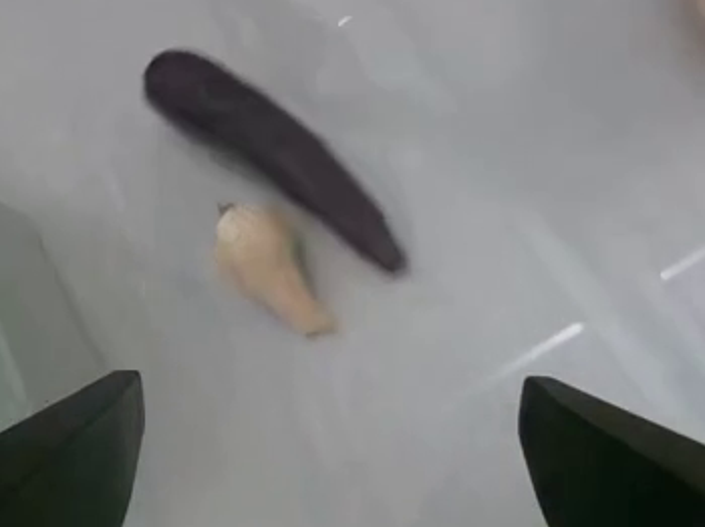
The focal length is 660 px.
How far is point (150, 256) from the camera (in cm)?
34.1
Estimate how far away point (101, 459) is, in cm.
8.6
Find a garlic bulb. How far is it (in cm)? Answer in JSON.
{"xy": [258, 264], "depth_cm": 28.1}
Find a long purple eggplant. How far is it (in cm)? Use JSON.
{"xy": [208, 101], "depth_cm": 30.7}
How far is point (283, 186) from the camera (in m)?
0.30
